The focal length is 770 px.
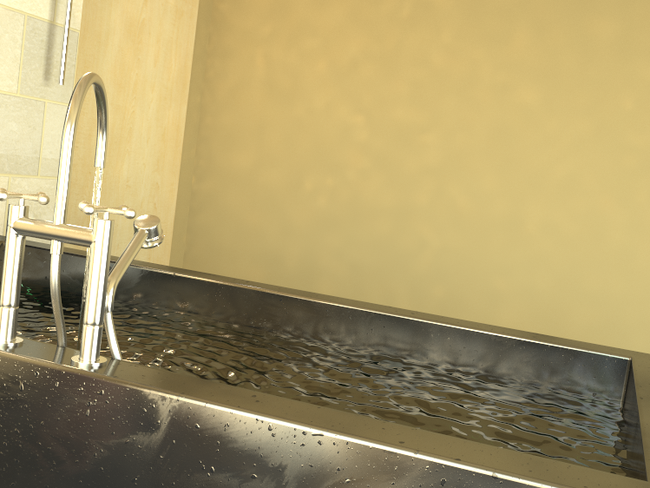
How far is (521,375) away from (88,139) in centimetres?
276

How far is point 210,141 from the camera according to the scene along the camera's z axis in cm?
487

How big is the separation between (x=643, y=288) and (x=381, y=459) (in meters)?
3.39

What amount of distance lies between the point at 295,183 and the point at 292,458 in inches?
145

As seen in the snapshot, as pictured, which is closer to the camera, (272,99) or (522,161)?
(522,161)

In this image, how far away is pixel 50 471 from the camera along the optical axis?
1.20 meters

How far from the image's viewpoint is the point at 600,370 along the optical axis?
183 centimetres

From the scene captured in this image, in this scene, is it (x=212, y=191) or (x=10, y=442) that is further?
(x=212, y=191)

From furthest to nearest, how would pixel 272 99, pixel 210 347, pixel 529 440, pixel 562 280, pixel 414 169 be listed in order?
pixel 272 99 → pixel 414 169 → pixel 562 280 → pixel 210 347 → pixel 529 440

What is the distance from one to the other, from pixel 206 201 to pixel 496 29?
205cm

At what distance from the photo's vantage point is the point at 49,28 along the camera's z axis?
121 inches

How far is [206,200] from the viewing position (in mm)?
4897

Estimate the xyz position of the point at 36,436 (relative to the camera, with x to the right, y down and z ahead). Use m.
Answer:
(-0.44, 0.29, 1.21)

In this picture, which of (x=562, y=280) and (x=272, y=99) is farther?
(x=272, y=99)

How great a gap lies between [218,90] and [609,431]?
3744mm

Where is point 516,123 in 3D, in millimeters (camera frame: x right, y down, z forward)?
(1059, -664, 4197)

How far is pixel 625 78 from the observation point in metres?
3.99

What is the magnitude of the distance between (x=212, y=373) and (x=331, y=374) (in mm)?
279

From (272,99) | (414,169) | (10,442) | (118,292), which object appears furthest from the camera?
(272,99)

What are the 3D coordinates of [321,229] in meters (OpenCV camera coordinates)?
(-0.02, -0.09, 4.63)

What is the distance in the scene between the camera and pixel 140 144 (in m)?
4.33

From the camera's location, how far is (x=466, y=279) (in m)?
4.33

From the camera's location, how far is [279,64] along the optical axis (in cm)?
468
